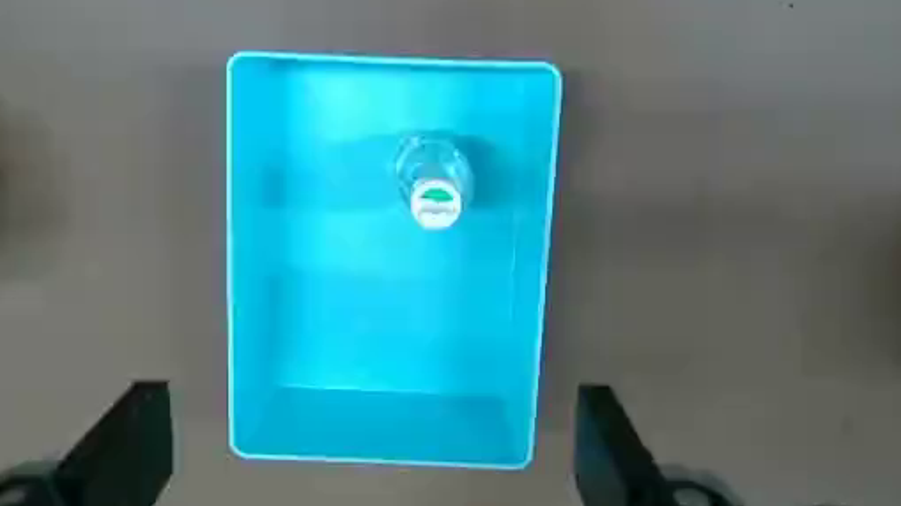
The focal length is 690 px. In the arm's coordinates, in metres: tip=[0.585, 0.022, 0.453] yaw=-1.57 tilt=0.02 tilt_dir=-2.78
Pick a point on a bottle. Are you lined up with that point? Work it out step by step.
Bottle: at (432, 183)
Going straight down, the gripper lands at: (406, 181)
Error right in the image ~ 0.017 m
Error up in the image ~ 0.005 m
Image right, in the arm's axes = (cos(yaw), sin(yaw)) = (cos(-1.57), sin(-1.57)) = (0.001, -1.000)
Image up, in the arm's axes = (-sin(yaw), cos(yaw)) = (1.000, 0.001)
Move = error right * image right + error up * image up = 0.017 * (0.001, -1.000) + 0.005 * (1.000, 0.001) = (0.005, -0.017) m
Goal = tip + move = (0.585, 0.022) + (0.005, -0.017) = (0.590, 0.005) m
Length of the move = sqrt(0.005**2 + (-0.017)**2) = 0.018 m
Lined up (within 0.02 m)? 0.018 < 0.02, so yes
